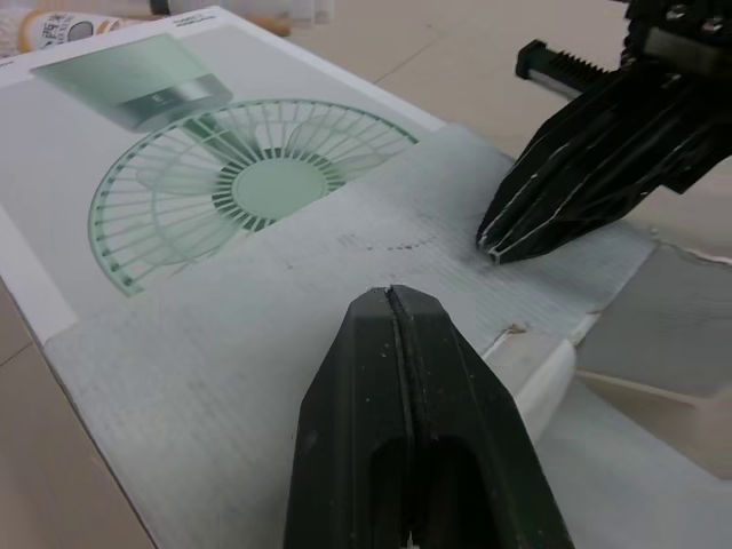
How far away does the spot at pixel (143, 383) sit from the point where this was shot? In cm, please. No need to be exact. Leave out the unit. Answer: 9
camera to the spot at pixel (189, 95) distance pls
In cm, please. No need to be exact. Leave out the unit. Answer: 18
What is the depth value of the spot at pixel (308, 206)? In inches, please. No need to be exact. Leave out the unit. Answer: 5
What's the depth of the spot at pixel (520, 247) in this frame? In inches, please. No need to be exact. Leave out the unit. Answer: 5
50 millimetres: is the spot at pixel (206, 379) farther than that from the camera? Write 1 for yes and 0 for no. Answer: 1
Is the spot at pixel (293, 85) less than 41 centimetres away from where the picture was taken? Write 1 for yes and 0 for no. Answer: 1
